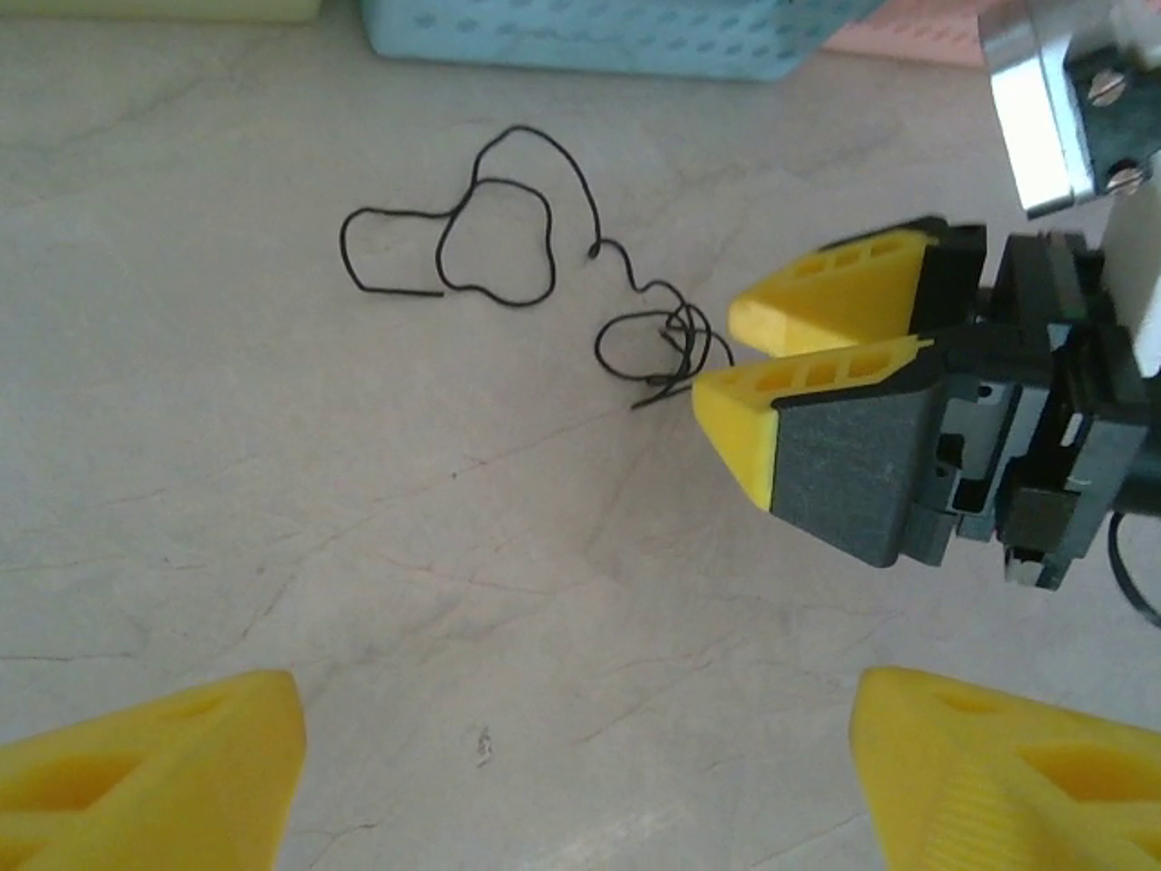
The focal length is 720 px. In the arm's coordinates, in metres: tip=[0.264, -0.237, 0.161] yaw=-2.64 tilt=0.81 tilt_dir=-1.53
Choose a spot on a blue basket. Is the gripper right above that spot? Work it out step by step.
Blue basket: pixel (659, 37)
Spot straight below the gripper: (373, 659)
Error right in the image ~ 0.083 m
Error up in the image ~ 0.227 m
Image right, in the arm's axes = (cos(yaw), sin(yaw)) = (cos(-2.64), sin(-2.64)) = (-0.877, -0.481)
Image up, in the arm's axes = (-sin(yaw), cos(yaw)) = (0.481, -0.877)
Move = error right * image right + error up * image up = 0.083 * (-0.877, -0.481) + 0.227 * (0.481, -0.877) = (0.036, -0.239) m
Goal = tip + move = (0.264, -0.237) + (0.036, -0.239) = (0.300, -0.476) m
Length of the move = sqrt(0.036**2 + (-0.239)**2) = 0.242 m
Lined up (within 0.02 m)? 0.242 >= 0.02, so no
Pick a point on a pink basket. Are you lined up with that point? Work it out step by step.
Pink basket: pixel (933, 31)
Spot straight below the gripper: (373, 659)
Error right in the image ~ 0.243 m
Error up in the image ~ 0.292 m
Image right, in the arm's axes = (cos(yaw), sin(yaw)) = (cos(-2.64), sin(-2.64)) = (-0.877, -0.481)
Image up, in the arm's axes = (-sin(yaw), cos(yaw)) = (0.481, -0.877)
Move = error right * image right + error up * image up = 0.243 * (-0.877, -0.481) + 0.292 * (0.481, -0.877) = (-0.073, -0.373) m
Goal = tip + move = (0.264, -0.237) + (-0.073, -0.373) = (0.191, -0.610) m
Length of the move = sqrt((-0.073)**2 + (-0.373)**2) = 0.380 m
Lined up (within 0.02 m)? 0.380 >= 0.02, so no
